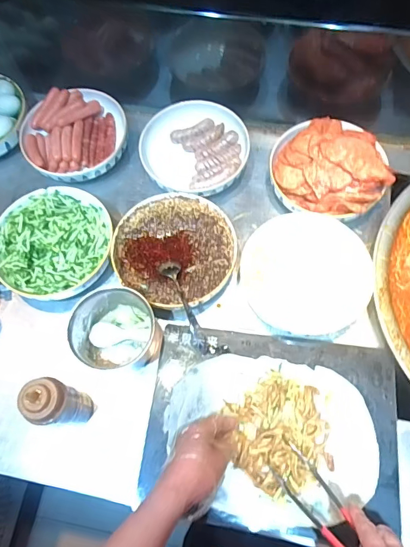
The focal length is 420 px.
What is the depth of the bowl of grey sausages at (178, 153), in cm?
86.7
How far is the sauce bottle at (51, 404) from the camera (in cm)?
63.6
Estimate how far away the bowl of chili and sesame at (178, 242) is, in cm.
78.4
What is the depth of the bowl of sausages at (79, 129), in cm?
89.5
